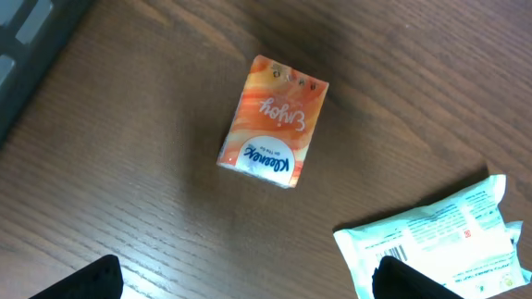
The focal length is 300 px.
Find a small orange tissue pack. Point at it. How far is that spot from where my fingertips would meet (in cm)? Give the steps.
Where the fingertips would meet: at (242, 273), depth ≈ 9.5 cm
Small orange tissue pack: at (283, 95), depth ≈ 19.3 cm
Forward = object depth - fingertip depth = 19.3 - 9.5 = 9.8 cm
Right of the fingertips ≈ 2.6 cm
Down from the fingertips ≈ -7.9 cm
Straight-line distance = sqrt(forward^2 + right^2 + down^2) = sqrt(9.8^2 + 2.6^2 + (-7.9)^2) = 12.9 cm
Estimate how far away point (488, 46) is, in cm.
24.9
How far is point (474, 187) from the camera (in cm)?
22.0
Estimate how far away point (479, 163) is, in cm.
24.1
